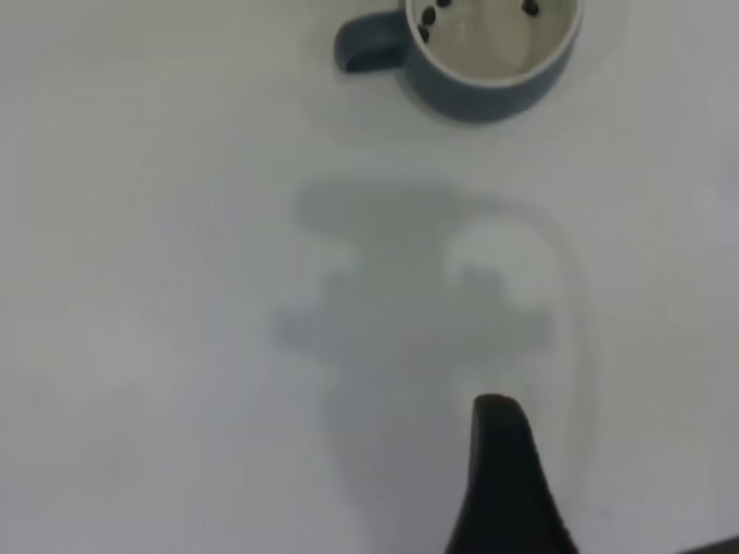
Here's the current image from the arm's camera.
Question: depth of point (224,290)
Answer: Roughly 43.5 centimeters.

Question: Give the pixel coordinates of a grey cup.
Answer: (490,58)

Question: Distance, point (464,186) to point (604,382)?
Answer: 14.4 centimeters

